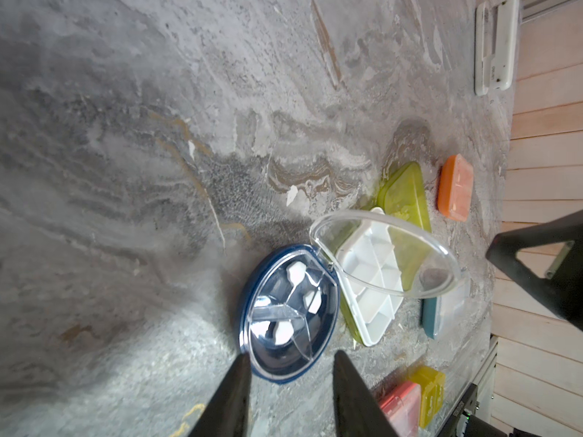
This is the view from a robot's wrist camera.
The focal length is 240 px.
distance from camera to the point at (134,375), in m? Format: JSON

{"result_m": 0.102}

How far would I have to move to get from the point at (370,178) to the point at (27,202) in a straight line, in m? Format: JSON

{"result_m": 0.197}

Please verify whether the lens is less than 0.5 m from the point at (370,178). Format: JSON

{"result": true}

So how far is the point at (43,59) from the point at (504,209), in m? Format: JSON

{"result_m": 0.812}

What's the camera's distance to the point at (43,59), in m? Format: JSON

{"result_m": 0.080}

